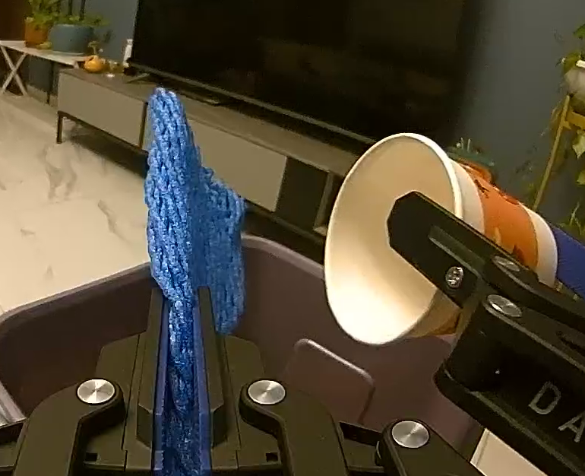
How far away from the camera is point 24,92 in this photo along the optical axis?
8.742 ft

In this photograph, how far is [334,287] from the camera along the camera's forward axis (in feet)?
0.557

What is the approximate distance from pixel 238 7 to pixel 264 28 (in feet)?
0.487

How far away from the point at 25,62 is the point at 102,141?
1161 millimetres

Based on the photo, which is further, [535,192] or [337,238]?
[535,192]

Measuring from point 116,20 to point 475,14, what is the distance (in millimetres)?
1874

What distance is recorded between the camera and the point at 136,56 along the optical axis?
1.964 m

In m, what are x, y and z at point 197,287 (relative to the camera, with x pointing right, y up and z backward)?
(-0.024, -0.013, -0.118)

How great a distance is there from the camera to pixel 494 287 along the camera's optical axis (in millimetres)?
92

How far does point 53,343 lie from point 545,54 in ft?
5.063

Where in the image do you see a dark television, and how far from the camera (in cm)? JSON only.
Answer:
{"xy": [301, 10], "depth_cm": 150.0}

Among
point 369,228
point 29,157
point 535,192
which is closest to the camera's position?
point 369,228

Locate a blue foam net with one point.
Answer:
[190,223]

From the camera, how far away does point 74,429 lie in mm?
65

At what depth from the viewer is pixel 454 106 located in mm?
1467

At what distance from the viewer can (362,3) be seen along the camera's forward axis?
1382mm

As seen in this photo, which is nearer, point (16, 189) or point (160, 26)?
point (16, 189)

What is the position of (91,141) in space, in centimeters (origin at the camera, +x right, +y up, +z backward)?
(-102.8, 49.8, -219.0)

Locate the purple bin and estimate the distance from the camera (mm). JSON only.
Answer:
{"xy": [65, 337], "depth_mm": 241}

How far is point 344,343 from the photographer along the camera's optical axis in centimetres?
33.9
